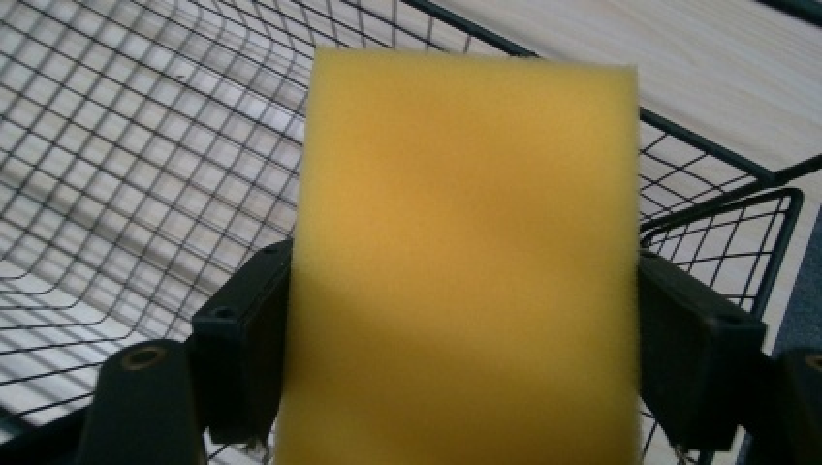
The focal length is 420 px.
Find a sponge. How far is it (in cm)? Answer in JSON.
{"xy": [460, 341], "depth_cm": 7.7}
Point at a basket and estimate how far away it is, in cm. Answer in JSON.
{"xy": [156, 88], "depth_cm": 19.8}
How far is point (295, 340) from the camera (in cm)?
7.8
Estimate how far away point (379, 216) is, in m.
0.08
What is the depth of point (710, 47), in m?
0.21
